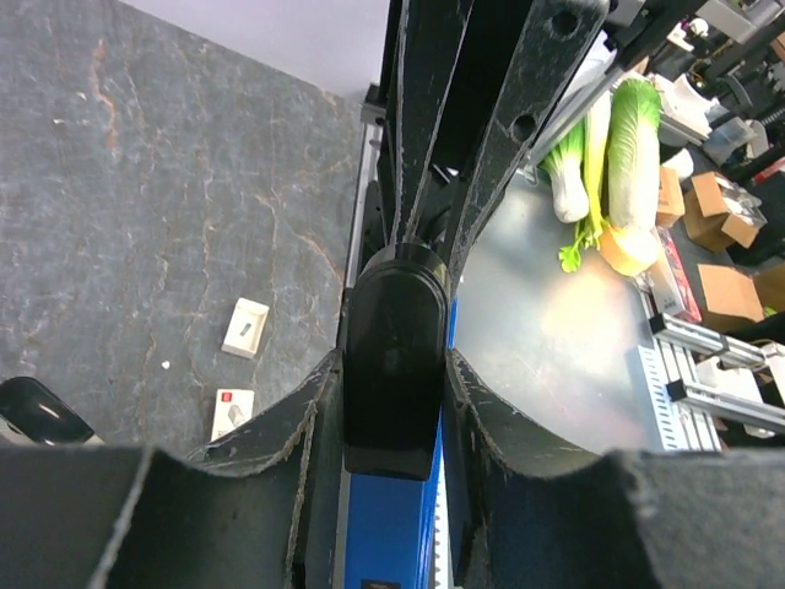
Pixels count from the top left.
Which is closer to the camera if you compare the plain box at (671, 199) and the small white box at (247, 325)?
small white box
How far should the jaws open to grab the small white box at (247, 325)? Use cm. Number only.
3.1
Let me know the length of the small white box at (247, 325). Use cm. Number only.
5.4
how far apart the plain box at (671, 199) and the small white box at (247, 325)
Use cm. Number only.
75.8
